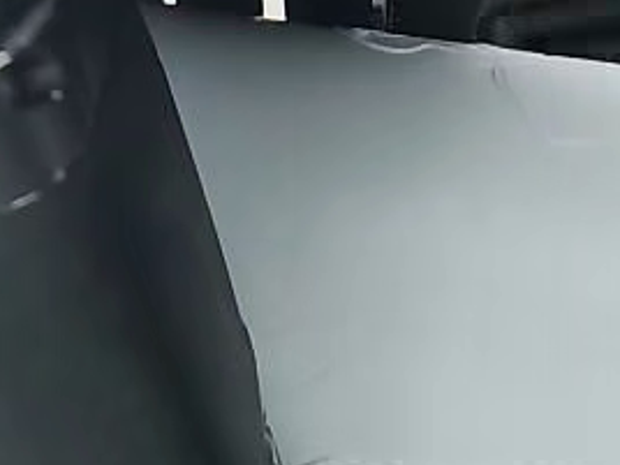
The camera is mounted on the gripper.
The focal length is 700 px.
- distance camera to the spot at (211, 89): 8.3 cm
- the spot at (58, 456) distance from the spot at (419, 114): 5.6 cm
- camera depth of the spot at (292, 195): 8.2 cm
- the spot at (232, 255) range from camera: 8.1 cm
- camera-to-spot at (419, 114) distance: 8.7 cm
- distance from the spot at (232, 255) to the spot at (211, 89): 2.0 cm
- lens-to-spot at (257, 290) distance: 8.2 cm
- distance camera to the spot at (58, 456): 6.4 cm
